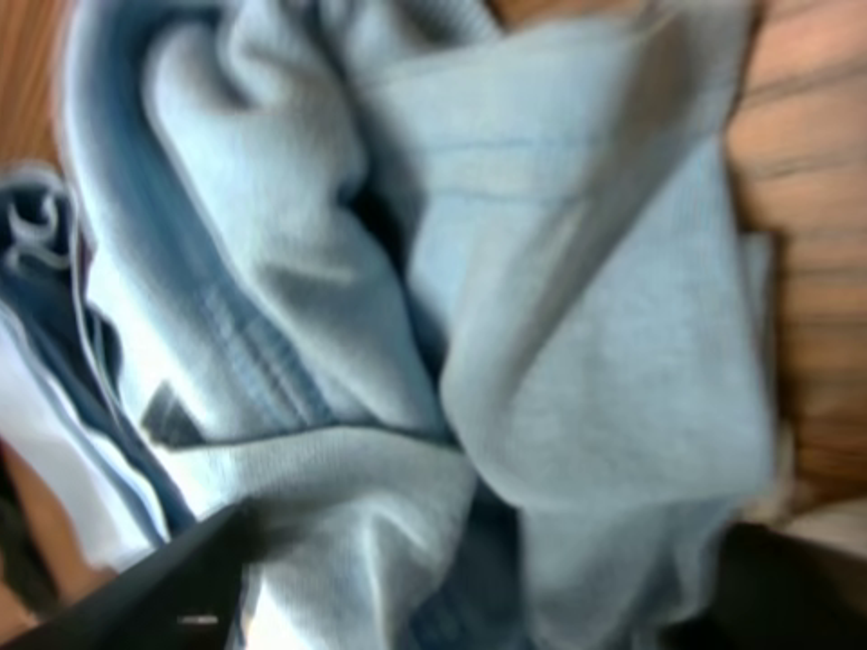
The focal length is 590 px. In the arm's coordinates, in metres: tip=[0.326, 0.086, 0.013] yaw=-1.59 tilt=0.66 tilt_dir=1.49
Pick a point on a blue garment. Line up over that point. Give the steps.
Blue garment: at (2, 237)
Going straight down, the gripper lands at: (459, 537)
Error right in the image: about -0.171 m
Error up in the image: about 0.025 m
Image right, in the arm's axes = (cos(yaw), sin(yaw)) = (cos(-1.59), sin(-1.59)) = (-0.019, -1.000)
Image up, in the arm's axes = (-sin(yaw), cos(yaw)) = (1.000, -0.019)
Move = error right * image right + error up * image up = -0.171 * (-0.019, -1.000) + 0.025 * (1.000, -0.019) = (0.028, 0.171) m
Target = tip + move = (0.326, 0.086) + (0.028, 0.171) = (0.354, 0.257) m
Length of the move = sqrt(0.028^2 + 0.171^2) = 0.173 m
Lined up before the move (within 0.02 m)? 0.173 >= 0.02, so no
